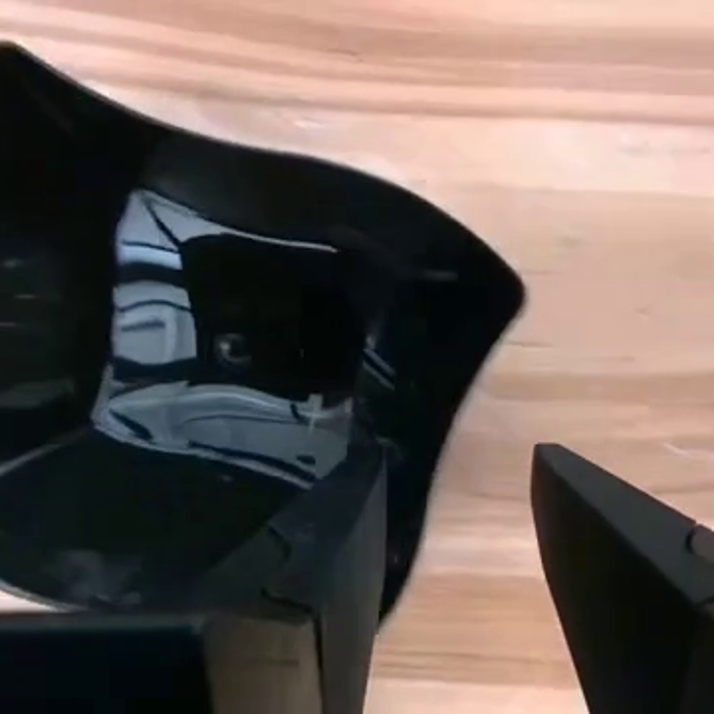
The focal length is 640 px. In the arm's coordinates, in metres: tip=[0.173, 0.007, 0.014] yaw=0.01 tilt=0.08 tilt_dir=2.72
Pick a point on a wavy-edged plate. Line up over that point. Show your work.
Wavy-edged plate: pixel (137, 340)
Spot straight below the gripper: (467, 402)
Gap right in the image ~ -0.067 m
Gap up in the image ~ 0.015 m
Image right, in the arm's axes = (cos(yaw), sin(yaw)) = (cos(0.01), sin(0.01)) = (1.000, 0.010)
Image up, in the arm's axes = (-sin(yaw), cos(yaw)) = (-0.010, 1.000)
Move = gap right * image right + gap up * image up = -0.067 * (1.000, 0.010) + 0.015 * (-0.010, 1.000) = (-0.067, 0.014) m
Target = tip + move = (0.173, 0.007) + (-0.067, 0.014) = (0.106, 0.021) m
Length of the move = sqrt((-0.067)**2 + 0.014**2) = 0.068 m
Lined up before moving (within 0.02 m)? 0.068 >= 0.02, so no
